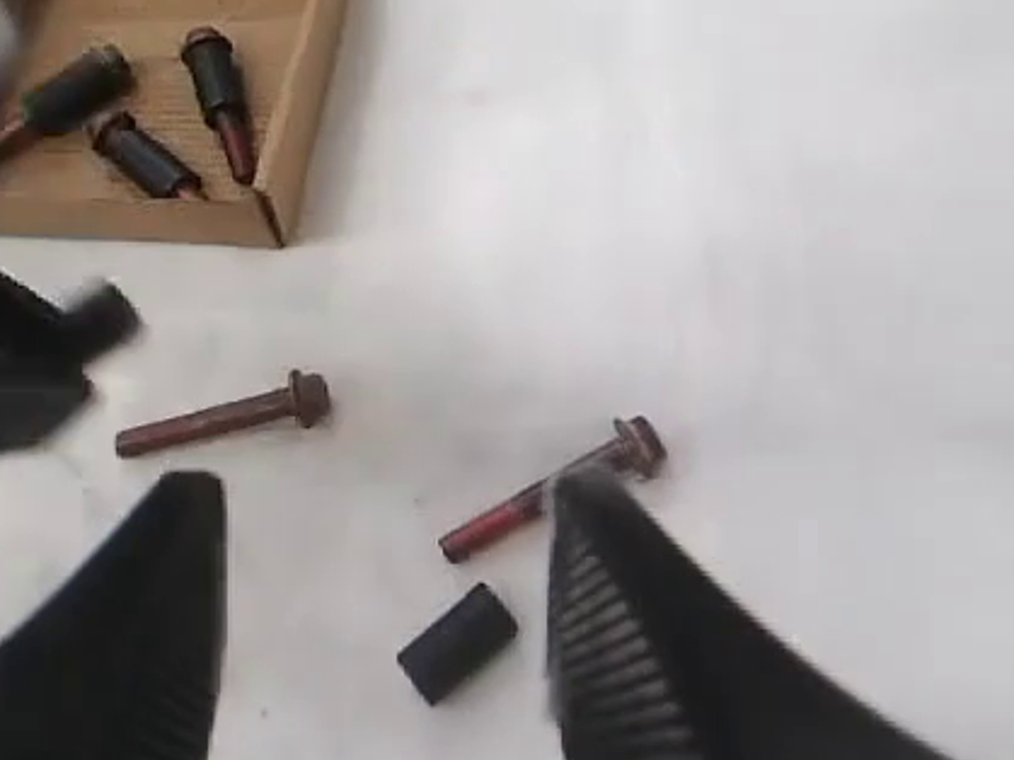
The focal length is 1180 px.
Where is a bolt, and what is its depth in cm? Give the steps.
Pixel: (303, 400)
Opposite edges: (134, 427), (328, 394)
Size in pixels = √((328 − 134)² + (427 − 394)²) = 197 px
True size ≈ 6.8 cm
Distance from the camera = focal length × true size / size in pixels = 1180 × 6.8 / 197 = 40.7 cm
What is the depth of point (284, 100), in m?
0.425
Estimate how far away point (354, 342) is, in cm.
41.4
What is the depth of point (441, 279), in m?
0.421
